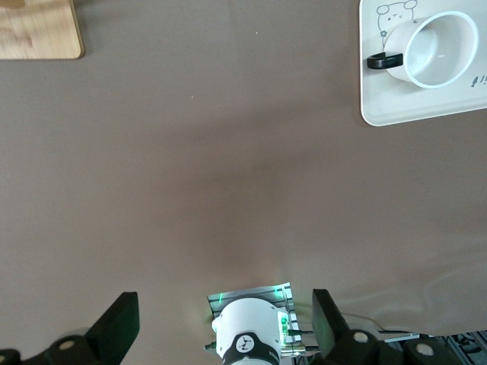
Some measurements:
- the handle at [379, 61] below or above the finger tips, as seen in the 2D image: above
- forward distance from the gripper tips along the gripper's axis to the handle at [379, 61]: 10.5 inches
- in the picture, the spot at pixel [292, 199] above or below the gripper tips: above
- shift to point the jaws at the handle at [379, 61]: right 7.8 inches; up 8.5 inches
